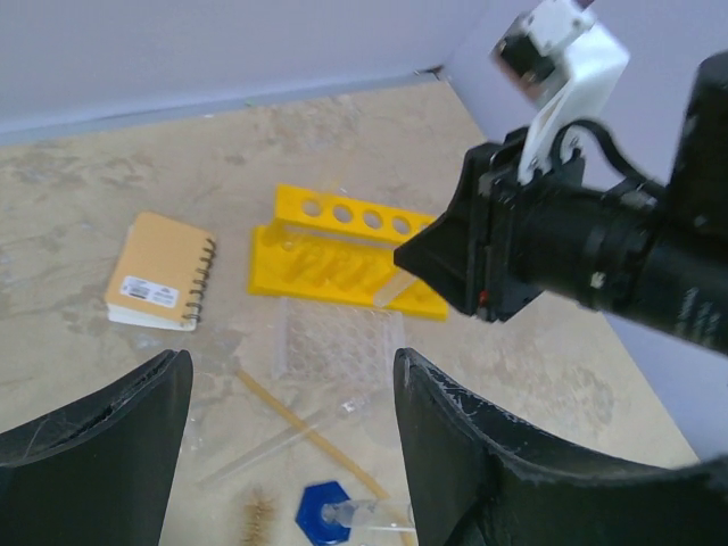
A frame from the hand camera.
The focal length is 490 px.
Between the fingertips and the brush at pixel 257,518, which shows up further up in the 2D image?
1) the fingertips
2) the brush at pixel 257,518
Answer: 1
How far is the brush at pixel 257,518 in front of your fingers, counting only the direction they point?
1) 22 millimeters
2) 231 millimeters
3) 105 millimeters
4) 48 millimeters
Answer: 4
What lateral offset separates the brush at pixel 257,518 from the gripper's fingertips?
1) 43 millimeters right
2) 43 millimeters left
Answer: 2
